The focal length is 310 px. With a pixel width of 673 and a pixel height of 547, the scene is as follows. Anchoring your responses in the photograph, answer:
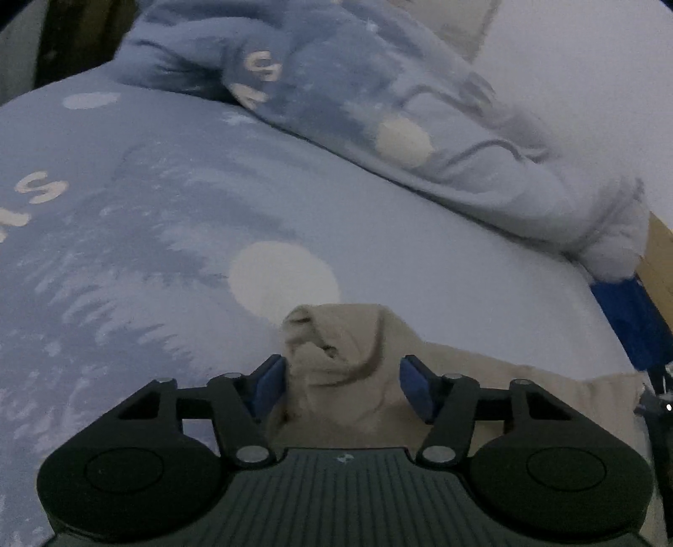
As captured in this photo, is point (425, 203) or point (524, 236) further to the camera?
point (524, 236)

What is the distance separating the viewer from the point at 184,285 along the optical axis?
17.1 centimetres

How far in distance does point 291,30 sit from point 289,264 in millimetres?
371

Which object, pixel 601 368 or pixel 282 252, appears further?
pixel 601 368

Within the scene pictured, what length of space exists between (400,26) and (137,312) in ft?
2.21

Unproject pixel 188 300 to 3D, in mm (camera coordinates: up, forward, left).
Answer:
(-8, 166, 93)

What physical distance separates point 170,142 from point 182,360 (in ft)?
0.84

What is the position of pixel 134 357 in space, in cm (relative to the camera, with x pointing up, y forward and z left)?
(-3.5, 12.8, 10.7)

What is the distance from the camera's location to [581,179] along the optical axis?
0.52 m

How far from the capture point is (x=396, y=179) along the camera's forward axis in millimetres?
432

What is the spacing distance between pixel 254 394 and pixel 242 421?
0.03 meters

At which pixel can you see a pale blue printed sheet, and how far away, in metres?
[421,261], 0.310 metres

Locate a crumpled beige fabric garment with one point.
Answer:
(345, 362)

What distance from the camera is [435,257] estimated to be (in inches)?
13.04

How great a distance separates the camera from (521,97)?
0.84 meters

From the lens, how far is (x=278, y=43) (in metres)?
0.34

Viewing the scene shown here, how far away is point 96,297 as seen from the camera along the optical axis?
136 mm

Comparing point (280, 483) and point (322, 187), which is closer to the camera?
point (280, 483)

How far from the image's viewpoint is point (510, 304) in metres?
0.34
